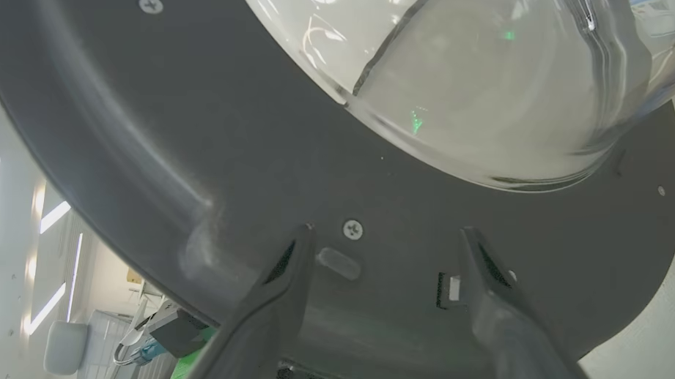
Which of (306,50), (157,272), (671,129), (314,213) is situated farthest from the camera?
(671,129)

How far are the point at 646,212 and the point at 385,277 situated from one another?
0.189m

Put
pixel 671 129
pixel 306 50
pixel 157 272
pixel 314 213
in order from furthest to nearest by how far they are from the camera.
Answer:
pixel 671 129, pixel 306 50, pixel 314 213, pixel 157 272

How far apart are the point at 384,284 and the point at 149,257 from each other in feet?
0.248

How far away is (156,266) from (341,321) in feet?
0.195

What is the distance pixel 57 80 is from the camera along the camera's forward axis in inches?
4.91

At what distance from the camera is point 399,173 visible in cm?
15.1

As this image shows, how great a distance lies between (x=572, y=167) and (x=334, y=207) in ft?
0.452

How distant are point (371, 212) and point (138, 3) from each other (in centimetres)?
11.8

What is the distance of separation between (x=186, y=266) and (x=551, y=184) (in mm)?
174

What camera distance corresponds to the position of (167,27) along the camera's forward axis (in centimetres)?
14.1

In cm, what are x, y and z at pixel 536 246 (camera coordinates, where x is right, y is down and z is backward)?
(9.5, 2.8, -16.7)

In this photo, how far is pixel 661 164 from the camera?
0.738 ft

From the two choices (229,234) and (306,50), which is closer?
(229,234)

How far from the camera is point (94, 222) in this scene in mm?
114

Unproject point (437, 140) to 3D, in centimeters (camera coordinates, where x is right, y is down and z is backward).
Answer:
(4.5, -2.2, -15.9)

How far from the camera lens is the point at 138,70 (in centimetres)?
13.1

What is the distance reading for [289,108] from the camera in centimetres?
14.5

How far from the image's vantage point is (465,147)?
162 millimetres

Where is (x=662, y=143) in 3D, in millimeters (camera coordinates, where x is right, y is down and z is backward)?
(231, -32, -233)

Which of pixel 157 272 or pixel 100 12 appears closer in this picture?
pixel 157 272

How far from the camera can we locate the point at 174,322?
230 mm

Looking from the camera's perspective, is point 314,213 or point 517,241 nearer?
point 314,213
